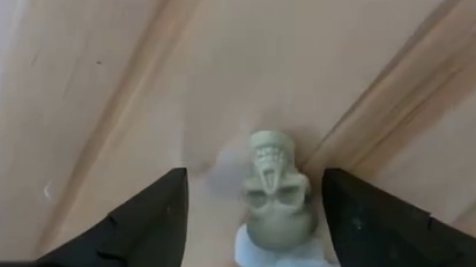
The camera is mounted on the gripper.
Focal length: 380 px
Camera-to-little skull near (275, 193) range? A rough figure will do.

101 mm.

